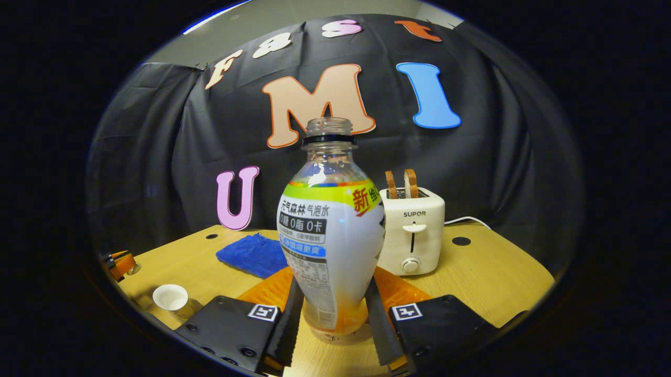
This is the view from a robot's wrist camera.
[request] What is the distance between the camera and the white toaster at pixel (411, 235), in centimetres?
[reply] Approximately 27.5 centimetres.
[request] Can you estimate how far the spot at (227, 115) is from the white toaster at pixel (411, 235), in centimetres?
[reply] Approximately 91.4 centimetres.
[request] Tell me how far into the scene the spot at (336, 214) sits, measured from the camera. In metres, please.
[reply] Approximately 0.074 metres.
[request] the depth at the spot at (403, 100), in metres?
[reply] Approximately 0.444 metres.
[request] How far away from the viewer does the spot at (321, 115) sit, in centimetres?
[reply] Approximately 51.6 centimetres.
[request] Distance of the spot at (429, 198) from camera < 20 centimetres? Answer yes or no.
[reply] No.
